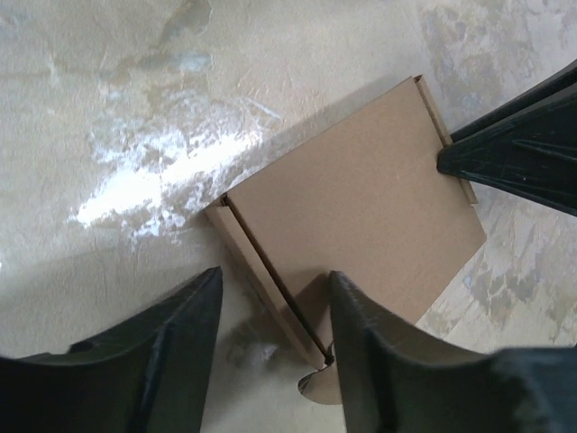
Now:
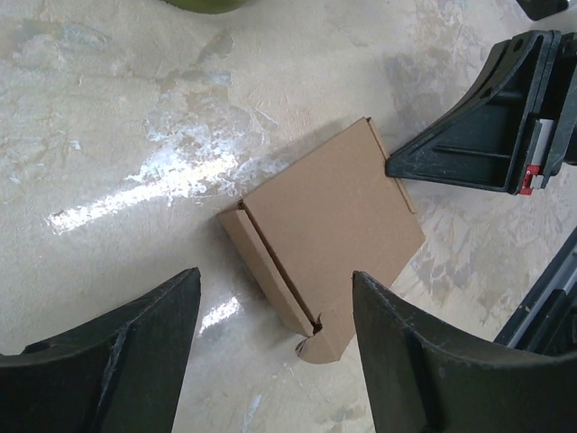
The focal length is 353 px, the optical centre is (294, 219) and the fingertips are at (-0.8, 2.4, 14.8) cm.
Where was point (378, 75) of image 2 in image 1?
[412, 36]
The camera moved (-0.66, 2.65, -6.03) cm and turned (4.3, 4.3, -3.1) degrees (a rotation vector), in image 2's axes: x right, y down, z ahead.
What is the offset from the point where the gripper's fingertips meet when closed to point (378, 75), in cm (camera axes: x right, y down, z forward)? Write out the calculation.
Same point in image 1: (412, 36)
Lens distortion: small, but the shift is too small to rely on once the turn is undone
Depth by eye ≈ 30.2 cm
Right of the camera = (x − centre x) × depth / focal length = (378 − 294) × 30.2 / 353 = 7.2 cm
Down from the camera = (y − centre y) × depth / focal length = (75 − 219) × 30.2 / 353 = -12.3 cm
From the fingertips = (right, down, depth) − fingertips = (7.2, -12.3, 30.2) − (-0.8, 2.4, 14.8) = (8.0, -14.7, 15.4) cm
Between the fingers? no
